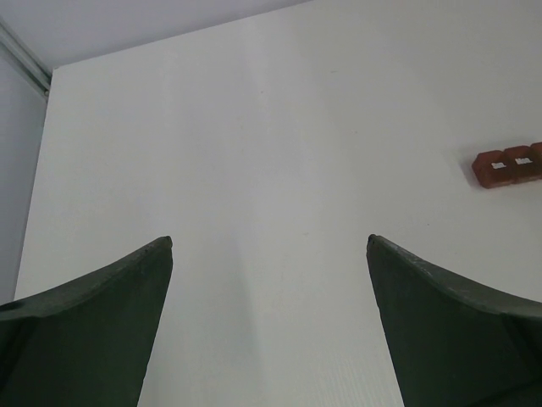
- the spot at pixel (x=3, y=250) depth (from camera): 16.7 inches
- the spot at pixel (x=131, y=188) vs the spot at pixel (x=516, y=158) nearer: The spot at pixel (x=516, y=158)
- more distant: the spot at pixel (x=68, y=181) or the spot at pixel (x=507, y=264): The spot at pixel (x=68, y=181)
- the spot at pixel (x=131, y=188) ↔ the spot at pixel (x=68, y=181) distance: 3.9 inches
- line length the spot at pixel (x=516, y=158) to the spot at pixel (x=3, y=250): 24.6 inches
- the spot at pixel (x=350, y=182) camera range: 15.3 inches
